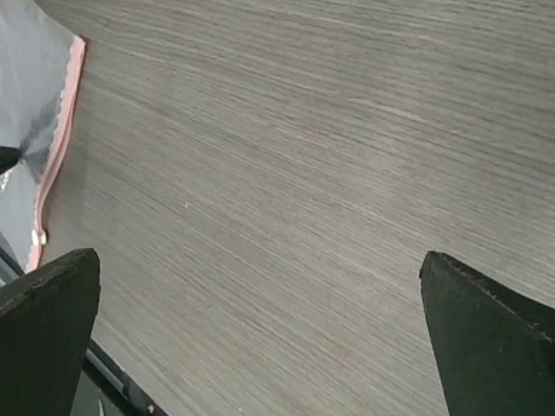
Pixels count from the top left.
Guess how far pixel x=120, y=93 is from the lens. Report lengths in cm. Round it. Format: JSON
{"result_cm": 42}
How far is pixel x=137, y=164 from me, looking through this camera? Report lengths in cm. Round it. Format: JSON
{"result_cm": 42}
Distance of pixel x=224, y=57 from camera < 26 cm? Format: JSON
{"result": false}
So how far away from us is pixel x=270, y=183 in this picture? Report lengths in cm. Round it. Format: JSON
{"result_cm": 33}
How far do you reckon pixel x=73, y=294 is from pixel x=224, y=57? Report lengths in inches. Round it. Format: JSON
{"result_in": 9}
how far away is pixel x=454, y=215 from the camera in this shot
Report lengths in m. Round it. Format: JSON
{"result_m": 0.26}
